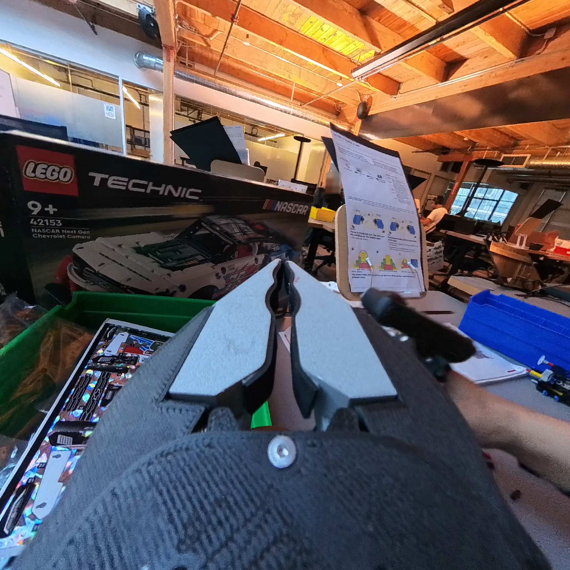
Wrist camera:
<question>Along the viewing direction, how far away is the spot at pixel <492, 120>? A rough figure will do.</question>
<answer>It's about 379 cm away.</answer>
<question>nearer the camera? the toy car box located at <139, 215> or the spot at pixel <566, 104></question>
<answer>the toy car box located at <139, 215></answer>
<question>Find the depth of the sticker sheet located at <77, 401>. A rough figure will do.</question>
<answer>That's 20 cm.</answer>
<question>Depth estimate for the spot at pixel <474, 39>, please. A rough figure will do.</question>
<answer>The spot at pixel <474, 39> sits about 364 cm away.</answer>
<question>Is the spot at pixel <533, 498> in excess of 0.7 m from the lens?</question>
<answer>no</answer>
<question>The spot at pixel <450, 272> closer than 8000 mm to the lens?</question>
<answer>yes</answer>
